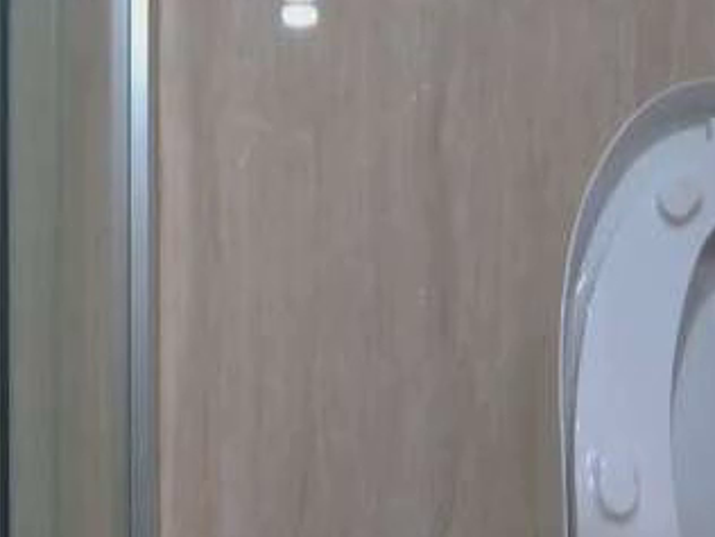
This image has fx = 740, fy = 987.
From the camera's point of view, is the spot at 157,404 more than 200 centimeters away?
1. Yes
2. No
2
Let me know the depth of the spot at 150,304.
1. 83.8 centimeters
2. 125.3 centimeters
1
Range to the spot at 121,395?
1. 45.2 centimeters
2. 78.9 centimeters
2
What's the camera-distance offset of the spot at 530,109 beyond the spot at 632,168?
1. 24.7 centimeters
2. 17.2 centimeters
1
